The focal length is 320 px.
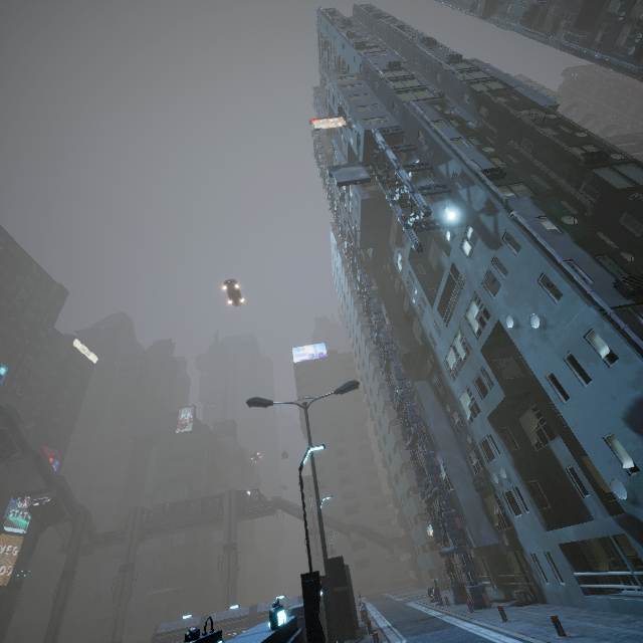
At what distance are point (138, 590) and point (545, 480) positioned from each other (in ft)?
251

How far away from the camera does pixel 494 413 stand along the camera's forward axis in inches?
765

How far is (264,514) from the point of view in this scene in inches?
2334

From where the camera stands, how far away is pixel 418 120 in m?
22.7

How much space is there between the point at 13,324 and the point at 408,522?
256 feet

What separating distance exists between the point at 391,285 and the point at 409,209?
9208mm

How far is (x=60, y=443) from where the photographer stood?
66.5 meters

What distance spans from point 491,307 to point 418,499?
33.0 m

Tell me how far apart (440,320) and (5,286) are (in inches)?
3160

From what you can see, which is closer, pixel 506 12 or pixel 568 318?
pixel 568 318

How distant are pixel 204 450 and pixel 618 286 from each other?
82.0 metres

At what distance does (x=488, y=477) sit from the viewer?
68.1ft

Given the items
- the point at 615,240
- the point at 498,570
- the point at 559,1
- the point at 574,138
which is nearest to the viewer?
the point at 615,240

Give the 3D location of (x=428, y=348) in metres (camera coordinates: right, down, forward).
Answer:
(9.62, 2.39, 28.89)

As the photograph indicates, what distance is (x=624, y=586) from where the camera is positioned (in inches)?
471

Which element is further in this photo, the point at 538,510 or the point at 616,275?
the point at 538,510

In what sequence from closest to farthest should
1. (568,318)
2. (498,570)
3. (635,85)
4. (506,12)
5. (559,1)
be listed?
1. (568,318)
2. (498,570)
3. (559,1)
4. (506,12)
5. (635,85)

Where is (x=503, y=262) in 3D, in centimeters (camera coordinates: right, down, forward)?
(897, -289, 1582)

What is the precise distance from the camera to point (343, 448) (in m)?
75.2

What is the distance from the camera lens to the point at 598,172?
17312 millimetres

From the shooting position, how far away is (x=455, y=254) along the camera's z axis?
66.9 ft

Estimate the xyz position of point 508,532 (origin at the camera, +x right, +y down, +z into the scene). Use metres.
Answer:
(11.31, 12.77, 19.41)

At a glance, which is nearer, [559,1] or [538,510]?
[538,510]
